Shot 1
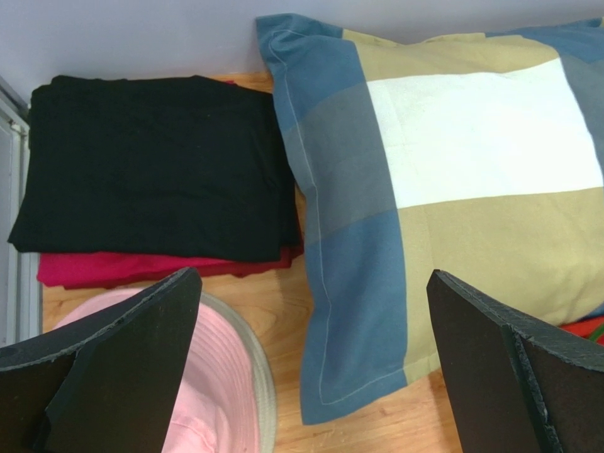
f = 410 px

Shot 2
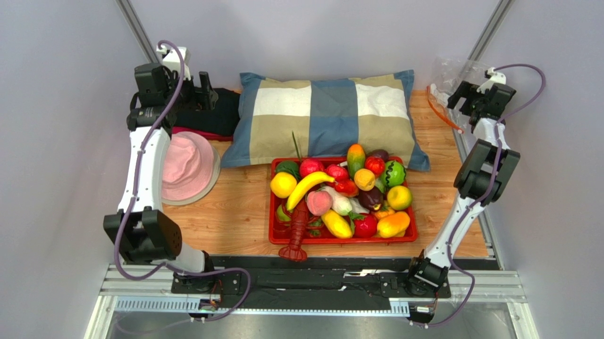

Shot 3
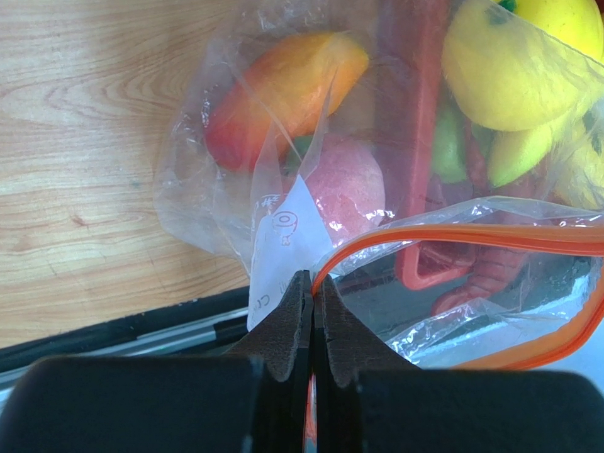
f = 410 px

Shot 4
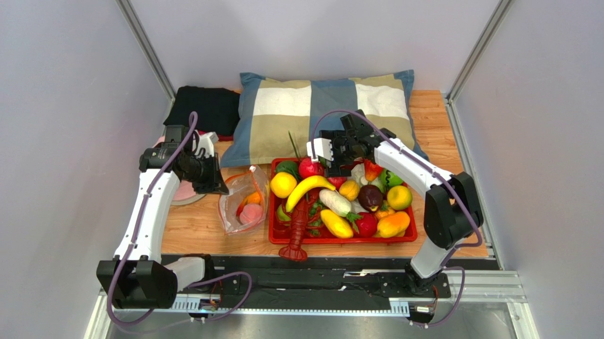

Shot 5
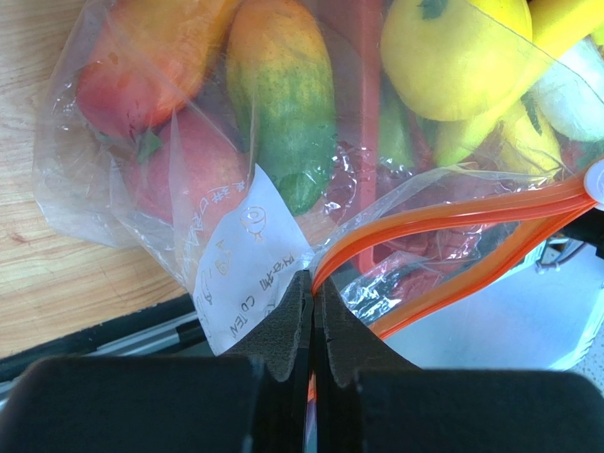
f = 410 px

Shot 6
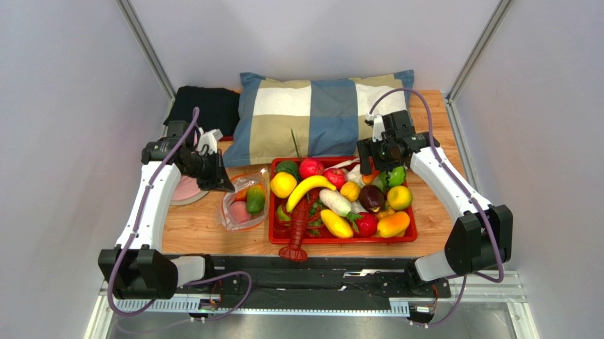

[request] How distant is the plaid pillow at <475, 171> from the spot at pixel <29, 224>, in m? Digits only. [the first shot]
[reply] 0.443
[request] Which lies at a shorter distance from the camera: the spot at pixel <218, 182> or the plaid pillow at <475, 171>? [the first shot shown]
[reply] plaid pillow at <475, 171>
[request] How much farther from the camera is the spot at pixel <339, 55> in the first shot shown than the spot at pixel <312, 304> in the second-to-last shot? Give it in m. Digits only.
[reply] 0.320
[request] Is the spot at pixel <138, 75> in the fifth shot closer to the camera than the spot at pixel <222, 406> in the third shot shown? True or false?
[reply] false
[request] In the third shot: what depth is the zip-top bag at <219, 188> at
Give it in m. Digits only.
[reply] 0.278
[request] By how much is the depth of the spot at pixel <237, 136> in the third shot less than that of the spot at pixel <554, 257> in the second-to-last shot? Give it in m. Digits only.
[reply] 0.398
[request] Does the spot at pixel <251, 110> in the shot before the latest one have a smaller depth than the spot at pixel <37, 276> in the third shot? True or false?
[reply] true
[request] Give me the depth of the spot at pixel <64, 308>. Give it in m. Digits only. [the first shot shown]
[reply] 0.441
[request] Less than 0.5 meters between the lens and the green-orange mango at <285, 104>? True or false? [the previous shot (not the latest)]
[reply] true
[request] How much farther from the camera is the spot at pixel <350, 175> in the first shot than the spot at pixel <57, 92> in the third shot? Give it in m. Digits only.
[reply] 0.136
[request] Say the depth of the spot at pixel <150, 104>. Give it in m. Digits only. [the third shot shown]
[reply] 0.263
